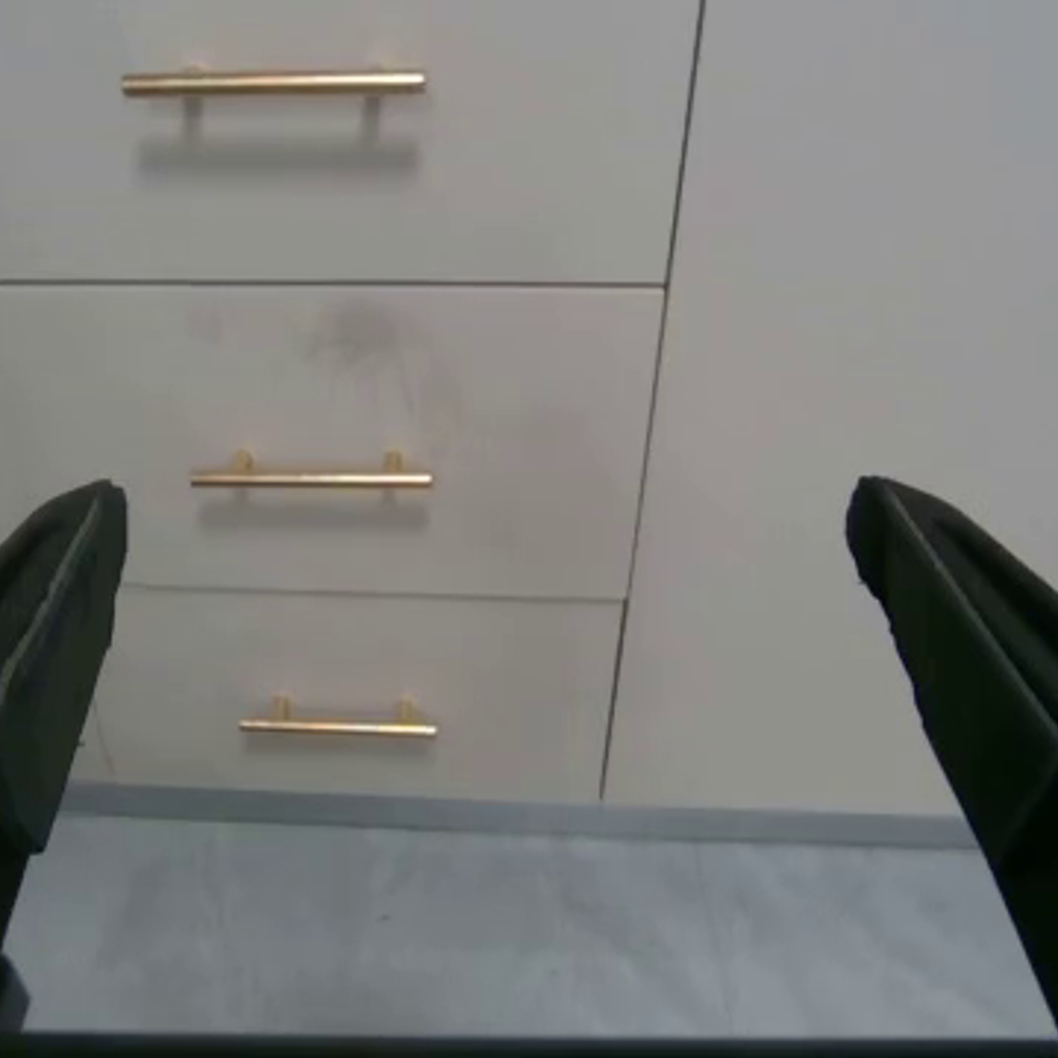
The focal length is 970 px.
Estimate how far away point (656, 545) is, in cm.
64.9
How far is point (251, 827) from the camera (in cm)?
85.5
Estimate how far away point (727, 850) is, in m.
0.827
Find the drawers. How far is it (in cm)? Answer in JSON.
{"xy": [324, 383], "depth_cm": 58.7}
